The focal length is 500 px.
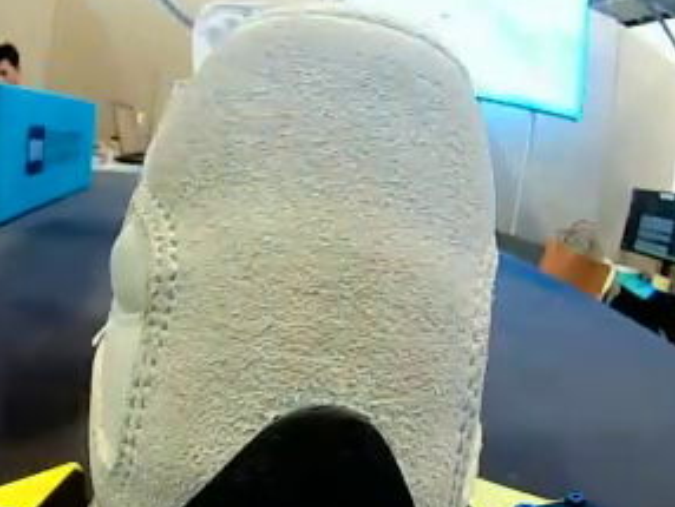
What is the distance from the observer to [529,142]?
2.053 metres

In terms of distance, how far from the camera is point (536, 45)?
1814mm

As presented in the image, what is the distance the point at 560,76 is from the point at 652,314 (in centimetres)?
121.5

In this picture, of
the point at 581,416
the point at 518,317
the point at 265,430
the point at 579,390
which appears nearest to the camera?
the point at 265,430

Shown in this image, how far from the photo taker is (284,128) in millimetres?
82

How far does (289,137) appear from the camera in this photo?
8.2 cm

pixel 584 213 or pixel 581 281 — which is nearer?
pixel 581 281

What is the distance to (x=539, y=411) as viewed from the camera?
232 millimetres

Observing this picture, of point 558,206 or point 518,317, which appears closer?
point 518,317

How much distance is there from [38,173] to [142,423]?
0.538 m

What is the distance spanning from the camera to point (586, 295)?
1.735 feet

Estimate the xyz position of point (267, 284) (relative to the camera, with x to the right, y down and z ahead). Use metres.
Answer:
(-0.011, 0.005, 0.078)

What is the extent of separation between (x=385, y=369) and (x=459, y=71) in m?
0.058

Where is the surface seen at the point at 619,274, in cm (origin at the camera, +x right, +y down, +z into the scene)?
(148.5, 8.5, 231.7)

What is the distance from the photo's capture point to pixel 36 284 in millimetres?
280

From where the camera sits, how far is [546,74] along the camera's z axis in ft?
5.988

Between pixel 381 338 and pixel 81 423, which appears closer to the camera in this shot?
pixel 381 338

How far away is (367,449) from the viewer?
0.071m

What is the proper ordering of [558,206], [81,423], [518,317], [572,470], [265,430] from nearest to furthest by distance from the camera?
[265,430] < [81,423] < [572,470] < [518,317] < [558,206]

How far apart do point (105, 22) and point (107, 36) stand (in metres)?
0.087

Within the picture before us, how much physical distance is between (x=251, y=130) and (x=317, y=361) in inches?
1.56

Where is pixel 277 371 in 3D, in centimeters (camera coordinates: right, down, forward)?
(-0.9, 1.8, 7.6)

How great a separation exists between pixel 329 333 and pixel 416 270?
0.059 ft
